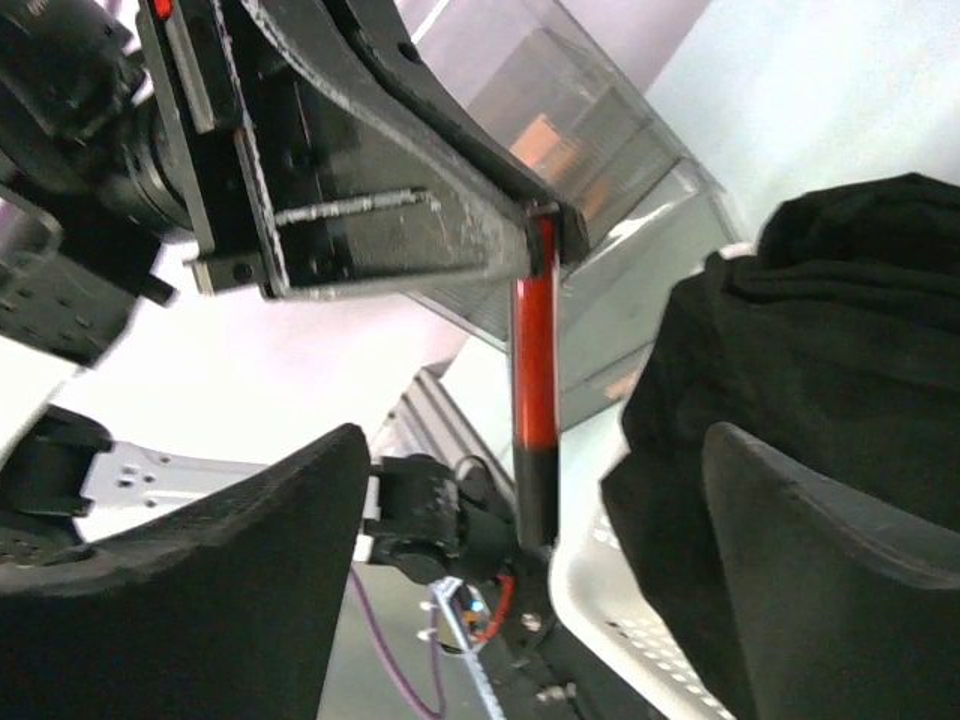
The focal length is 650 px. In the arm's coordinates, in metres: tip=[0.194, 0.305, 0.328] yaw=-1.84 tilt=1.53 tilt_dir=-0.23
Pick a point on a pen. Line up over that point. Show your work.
Pen: pixel (536, 360)
Spot straight below the gripper: (952, 656)
Gap right in the picture ~ -0.004 m
Gap up in the picture ~ 0.027 m
Picture right, in the arm's axes = (cos(yaw), sin(yaw)) = (cos(-1.84), sin(-1.84)) = (-0.266, -0.964)
Picture up, in the arm's axes = (-sin(yaw), cos(yaw)) = (0.964, -0.266)
Move = gap right * picture right + gap up * picture up = -0.004 * (-0.266, -0.964) + 0.027 * (0.964, -0.266) = (0.027, -0.003) m
Goal = tip + move = (0.194, 0.305) + (0.027, -0.003) = (0.221, 0.302) m
Length of the move = sqrt(0.027**2 + (-0.003)**2) = 0.027 m
Lined up to begin with (within 0.02 m)? 0.027 >= 0.02, so no
